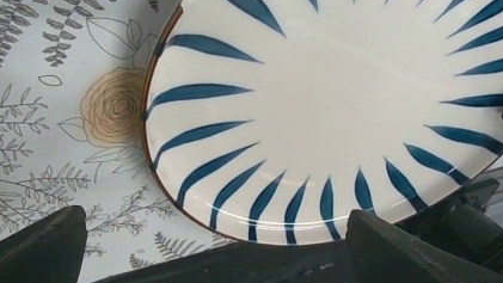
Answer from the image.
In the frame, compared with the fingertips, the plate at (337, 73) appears higher.
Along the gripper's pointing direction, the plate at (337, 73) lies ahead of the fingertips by 8.9 centimeters.
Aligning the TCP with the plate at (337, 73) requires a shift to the right.
